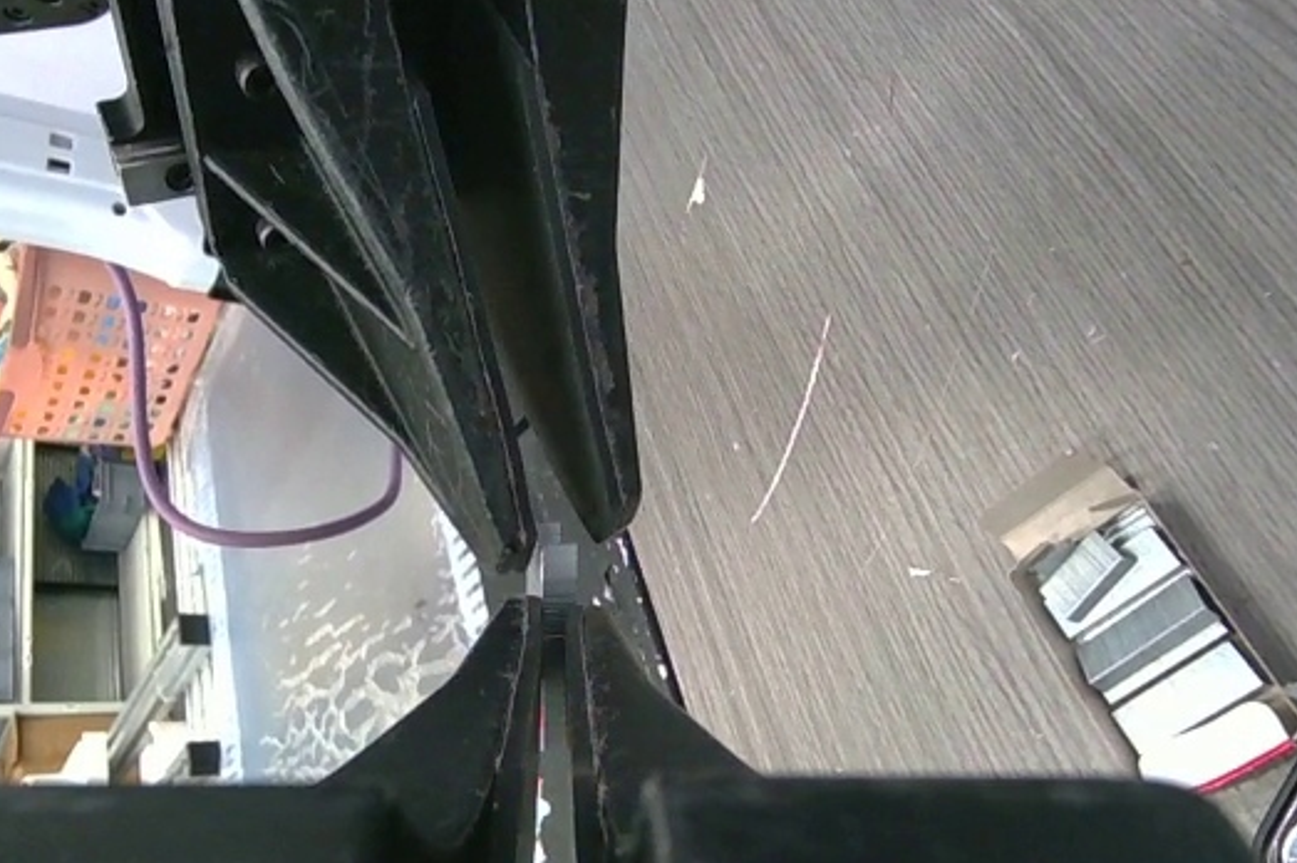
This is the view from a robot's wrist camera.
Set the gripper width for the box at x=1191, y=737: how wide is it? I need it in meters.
Maybe 0.040 meters.

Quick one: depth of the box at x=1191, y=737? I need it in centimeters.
23.4 centimeters.

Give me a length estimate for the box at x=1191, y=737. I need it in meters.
Best guess, 0.088 meters.

